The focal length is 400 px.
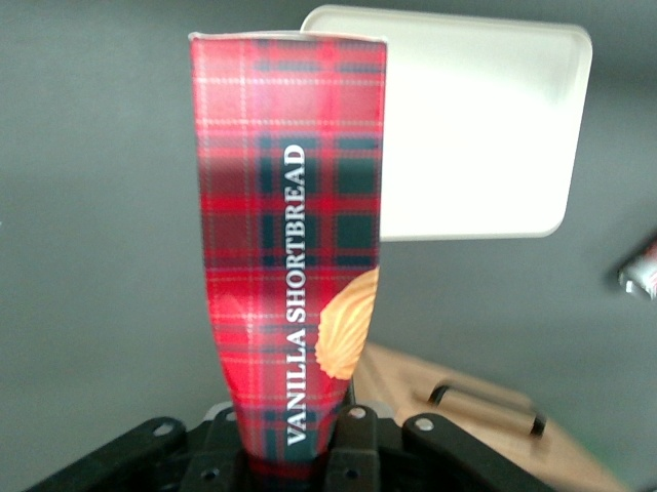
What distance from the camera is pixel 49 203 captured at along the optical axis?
441mm

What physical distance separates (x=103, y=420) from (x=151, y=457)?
523 millimetres

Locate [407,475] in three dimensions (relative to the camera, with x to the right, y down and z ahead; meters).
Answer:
(0.020, 0.060, 0.105)

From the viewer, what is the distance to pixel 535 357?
24.73 inches

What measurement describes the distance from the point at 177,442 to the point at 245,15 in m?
0.449

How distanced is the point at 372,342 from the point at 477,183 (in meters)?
0.261

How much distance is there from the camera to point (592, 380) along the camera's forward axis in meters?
0.665

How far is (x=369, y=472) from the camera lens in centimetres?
8.5

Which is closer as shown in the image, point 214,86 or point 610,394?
point 214,86

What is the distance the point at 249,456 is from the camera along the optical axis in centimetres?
10.0

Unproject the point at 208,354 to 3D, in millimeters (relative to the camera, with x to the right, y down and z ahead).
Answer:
(-162, 136, 524)

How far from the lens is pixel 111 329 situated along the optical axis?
49.2 cm

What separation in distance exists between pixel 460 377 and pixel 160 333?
1.428 ft

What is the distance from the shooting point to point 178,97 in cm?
43.8

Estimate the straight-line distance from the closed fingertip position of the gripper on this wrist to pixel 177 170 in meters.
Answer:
0.367

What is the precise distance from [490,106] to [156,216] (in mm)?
434

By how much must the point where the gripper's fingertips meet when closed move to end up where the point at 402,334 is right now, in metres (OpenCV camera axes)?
(0.114, 0.067, 0.406)

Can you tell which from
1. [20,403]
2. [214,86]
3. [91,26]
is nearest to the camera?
[214,86]

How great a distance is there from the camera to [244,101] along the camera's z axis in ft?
0.272

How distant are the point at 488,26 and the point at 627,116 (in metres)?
0.243

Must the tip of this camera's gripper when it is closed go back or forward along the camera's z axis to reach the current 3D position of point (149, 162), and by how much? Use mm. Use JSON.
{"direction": "forward", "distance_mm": 286}

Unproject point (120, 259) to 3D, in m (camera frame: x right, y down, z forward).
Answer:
(-0.251, 0.010, 0.471)

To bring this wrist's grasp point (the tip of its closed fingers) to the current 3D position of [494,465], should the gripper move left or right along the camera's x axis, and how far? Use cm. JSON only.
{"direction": "right", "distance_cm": 5.0}

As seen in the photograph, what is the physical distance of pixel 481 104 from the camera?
19.78 inches

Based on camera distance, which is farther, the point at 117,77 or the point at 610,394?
the point at 610,394

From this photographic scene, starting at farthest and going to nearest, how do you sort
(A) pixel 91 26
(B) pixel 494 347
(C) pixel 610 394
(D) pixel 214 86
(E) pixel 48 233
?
(C) pixel 610 394 > (B) pixel 494 347 > (E) pixel 48 233 > (A) pixel 91 26 > (D) pixel 214 86

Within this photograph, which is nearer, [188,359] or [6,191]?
[6,191]
